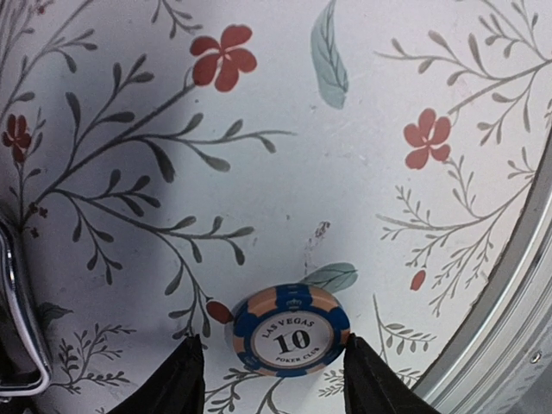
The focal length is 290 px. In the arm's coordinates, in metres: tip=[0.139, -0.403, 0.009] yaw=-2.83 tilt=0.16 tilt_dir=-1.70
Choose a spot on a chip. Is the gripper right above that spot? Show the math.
Chip: pixel (291, 328)
Going straight down, the gripper lands at: (274, 351)
Error right in the picture ~ 0.006 m
Error up in the picture ~ 0.013 m
Picture right, in the arm's axes = (cos(yaw), sin(yaw)) = (cos(-2.83), sin(-2.83)) = (-0.952, -0.307)
Picture up, in the arm's axes = (-sin(yaw), cos(yaw)) = (0.307, -0.952)
Move = error right * picture right + error up * picture up = 0.006 * (-0.952, -0.307) + 0.013 * (0.307, -0.952) = (-0.002, -0.014) m
Target = tip + move = (0.139, -0.403) + (-0.002, -0.014) = (0.137, -0.417) m
Length of the move = sqrt((-0.002)**2 + (-0.014)**2) = 0.014 m
Lined up (within 0.02 m)? 0.014 < 0.02, so yes
